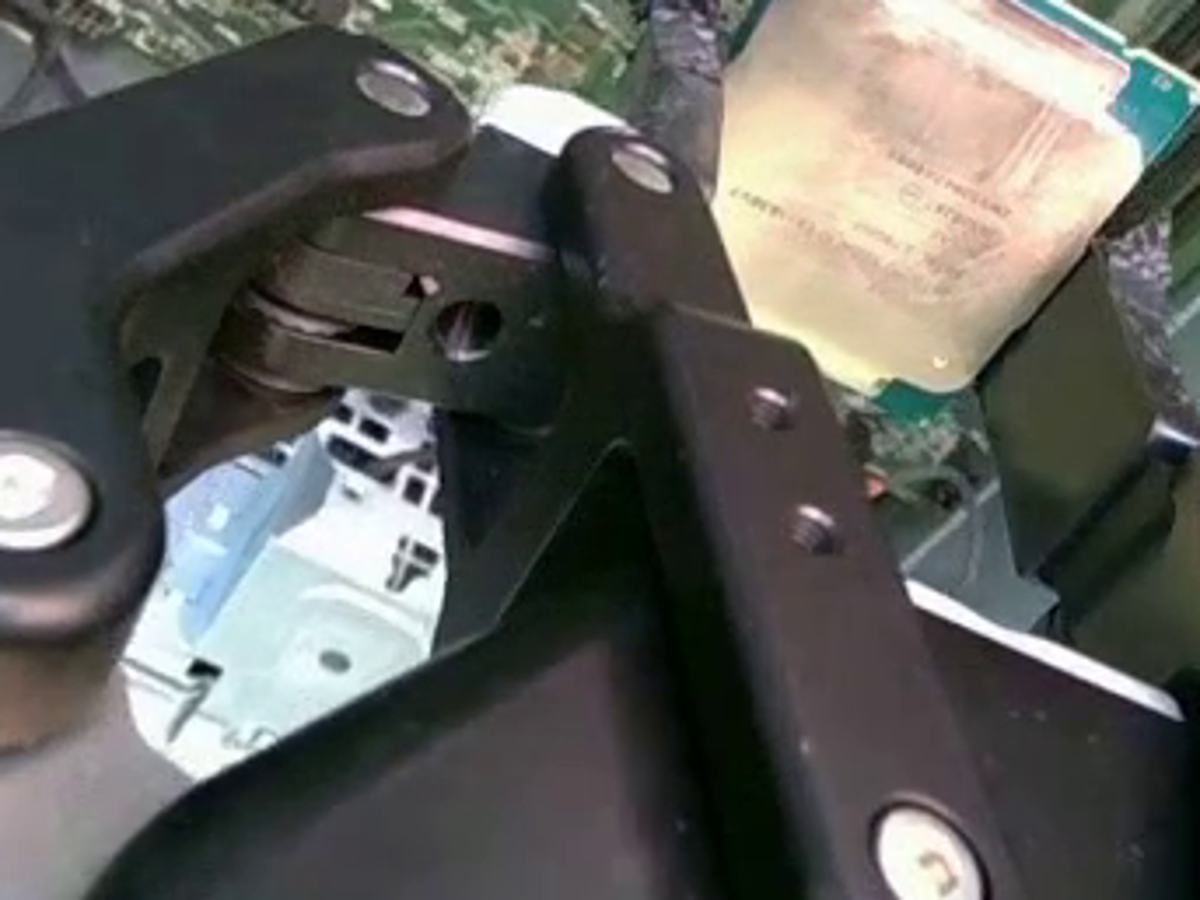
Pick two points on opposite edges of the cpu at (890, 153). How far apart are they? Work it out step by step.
Physical size ≈ 4.2 cm
Edges: (733, 59), (1072, 263)
Size in pixels = √((1072 − 733)² + (263 − 59)²) = 396 px
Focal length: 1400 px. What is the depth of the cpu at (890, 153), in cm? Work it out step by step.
Distance from the camera = focal length × physical size ÷ size in pixels = 1400 × 4.2 ÷ 396 = 14.8 cm
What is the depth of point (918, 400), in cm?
16.0
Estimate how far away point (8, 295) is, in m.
0.07
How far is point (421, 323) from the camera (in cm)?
10.2
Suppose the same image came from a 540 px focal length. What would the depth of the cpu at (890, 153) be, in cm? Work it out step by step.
Distance from the camera = focal length × physical size ÷ size in pixels = 540 × 4.2 ÷ 396 = 5.7 cm
